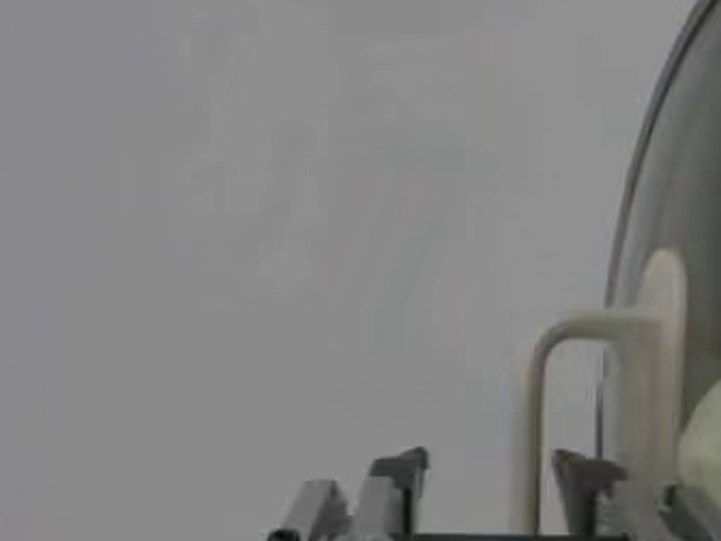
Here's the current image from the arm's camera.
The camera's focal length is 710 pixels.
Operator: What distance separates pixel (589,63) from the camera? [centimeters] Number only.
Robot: 50.0
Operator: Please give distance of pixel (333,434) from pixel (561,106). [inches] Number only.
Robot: 11.5
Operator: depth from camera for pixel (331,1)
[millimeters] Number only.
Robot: 515
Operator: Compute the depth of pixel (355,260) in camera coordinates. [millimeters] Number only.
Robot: 516
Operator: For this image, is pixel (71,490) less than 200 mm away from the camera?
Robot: No
